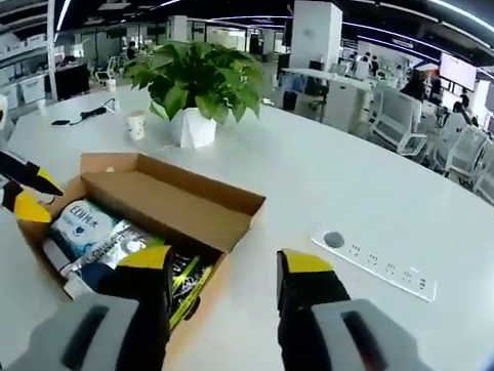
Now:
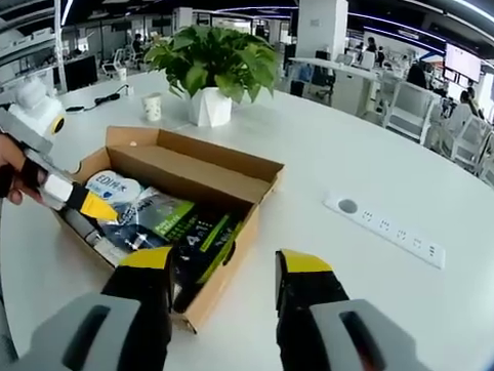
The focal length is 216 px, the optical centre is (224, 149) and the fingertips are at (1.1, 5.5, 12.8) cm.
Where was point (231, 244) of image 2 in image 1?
[196, 296]
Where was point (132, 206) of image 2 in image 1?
[104, 243]
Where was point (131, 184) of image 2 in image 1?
[103, 221]
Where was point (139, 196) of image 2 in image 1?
[111, 232]
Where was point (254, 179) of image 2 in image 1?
[234, 213]
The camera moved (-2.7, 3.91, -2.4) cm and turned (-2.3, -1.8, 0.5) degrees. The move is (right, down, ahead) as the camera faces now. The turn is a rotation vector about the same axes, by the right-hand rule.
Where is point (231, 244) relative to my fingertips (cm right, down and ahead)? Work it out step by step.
In image 1: (196, 296)
Lens distortion: too large to triangulate
Depth ≈ 19.6 cm
Right of the camera ≈ 0.7 cm
Down from the camera ≈ 9.3 cm
Offset = (right, down, depth) − fingertips = (0.7, 9.3, 19.6) − (1.1, 5.5, 12.8) = (-0.4, 3.8, 6.8) cm
Is that point where the fingertips would close? no
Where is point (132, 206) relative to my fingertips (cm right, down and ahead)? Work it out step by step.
In image 1: (104, 243)
Lens distortion: too large to triangulate
Depth ≈ 26.9 cm
Right of the camera ≈ -12.5 cm
Down from the camera ≈ 7.8 cm
Offset = (right, down, depth) − fingertips = (-12.5, 7.8, 26.9) − (1.1, 5.5, 12.8) = (-13.6, 2.3, 14.1) cm
Is that point where the fingertips would close? no
